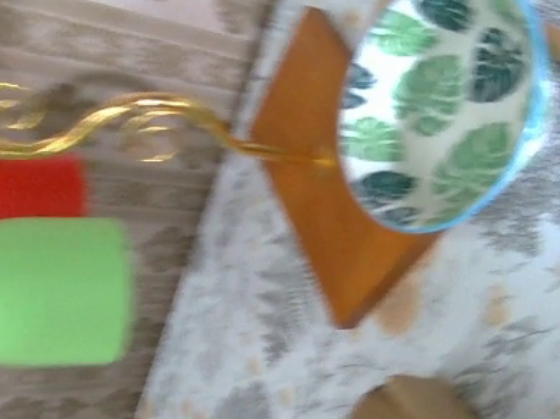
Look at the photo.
Based on the photo, is the bowl at x=444, y=100 too wide to grip with fingers that open to 6 centimeters?
A: Yes
B: No

A

Should the bowl at x=444, y=100 be slid right or left to be centred horizontally, assuming the camera doesn't move?
A: left
B: right

A

